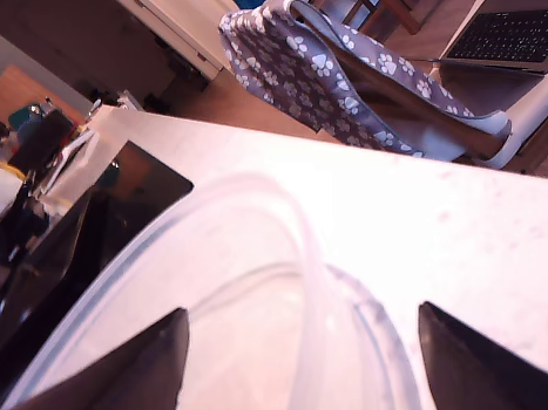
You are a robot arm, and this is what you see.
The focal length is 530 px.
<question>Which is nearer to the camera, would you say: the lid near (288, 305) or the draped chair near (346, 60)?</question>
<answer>the lid</answer>
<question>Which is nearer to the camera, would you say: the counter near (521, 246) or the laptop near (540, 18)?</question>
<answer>the counter</answer>
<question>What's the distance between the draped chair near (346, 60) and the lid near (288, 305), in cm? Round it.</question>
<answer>54 cm</answer>
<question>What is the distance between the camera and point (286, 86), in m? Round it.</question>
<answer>0.93 m</answer>
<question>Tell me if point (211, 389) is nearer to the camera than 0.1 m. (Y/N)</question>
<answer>N</answer>
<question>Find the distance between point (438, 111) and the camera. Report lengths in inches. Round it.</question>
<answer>31 in</answer>
